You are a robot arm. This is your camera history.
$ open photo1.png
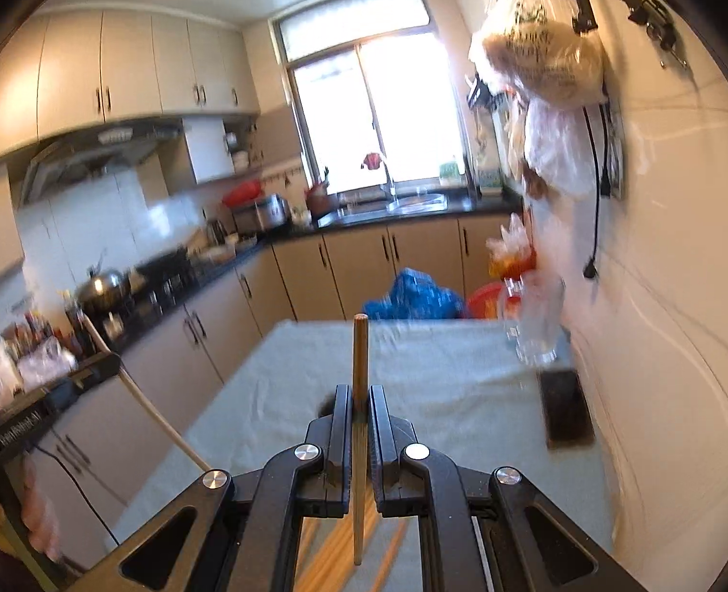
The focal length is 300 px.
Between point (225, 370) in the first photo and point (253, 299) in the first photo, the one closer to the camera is point (225, 370) in the first photo.
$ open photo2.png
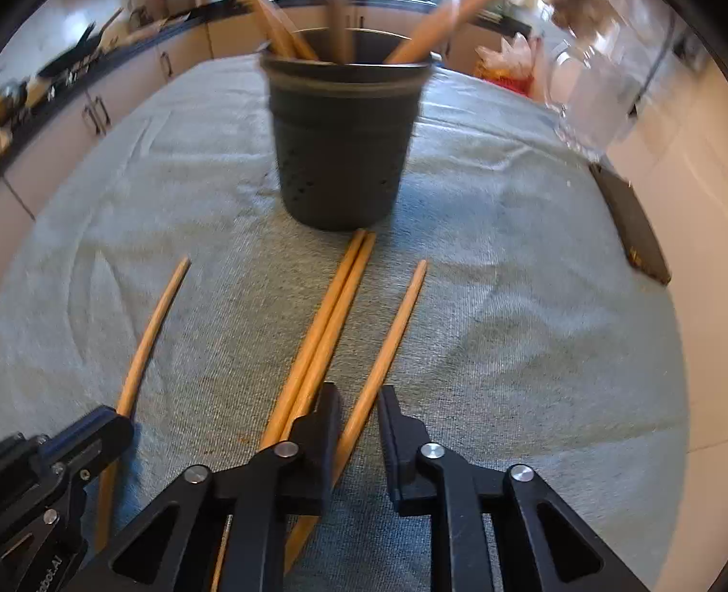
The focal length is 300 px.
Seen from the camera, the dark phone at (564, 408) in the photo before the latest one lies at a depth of 35.2 centimeters.
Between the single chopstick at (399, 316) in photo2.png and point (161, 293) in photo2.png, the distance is 13.4 centimeters.
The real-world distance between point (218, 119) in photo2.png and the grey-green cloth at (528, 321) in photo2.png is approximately 31.9 centimeters.
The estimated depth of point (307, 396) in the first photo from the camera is 51.4 centimeters.
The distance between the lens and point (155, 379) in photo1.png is 91.2 centimeters.
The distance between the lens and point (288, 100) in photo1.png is 177.4 centimeters.
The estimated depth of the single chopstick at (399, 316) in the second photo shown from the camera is 14.2 centimeters.
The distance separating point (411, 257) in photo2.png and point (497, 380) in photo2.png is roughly 8.1 centimeters.
